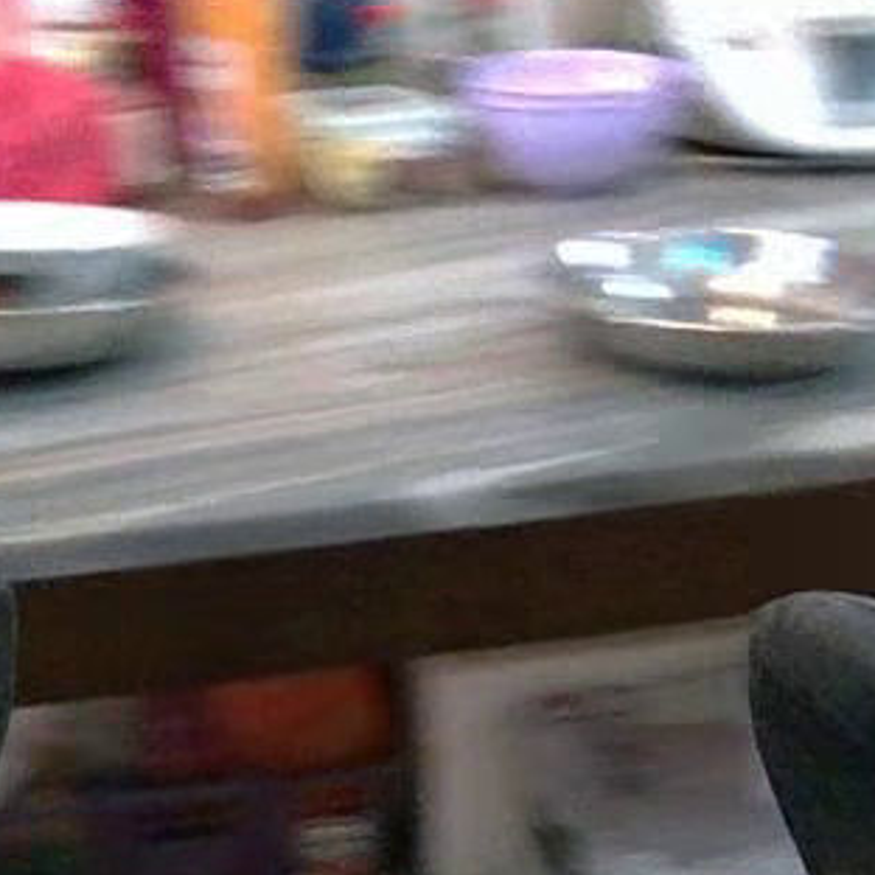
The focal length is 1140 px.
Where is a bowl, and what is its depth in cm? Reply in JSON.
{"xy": [590, 136], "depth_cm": 73.9}
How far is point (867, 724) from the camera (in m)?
0.082
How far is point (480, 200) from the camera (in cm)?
75.6
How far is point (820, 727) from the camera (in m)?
0.089
